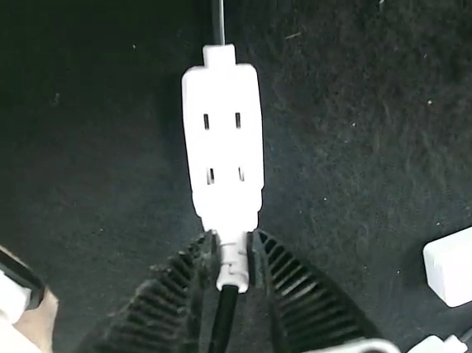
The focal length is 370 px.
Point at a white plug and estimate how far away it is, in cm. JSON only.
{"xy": [221, 102], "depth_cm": 13.5}
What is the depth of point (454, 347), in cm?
22.0
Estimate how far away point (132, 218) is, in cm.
17.5
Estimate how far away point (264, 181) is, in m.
0.173
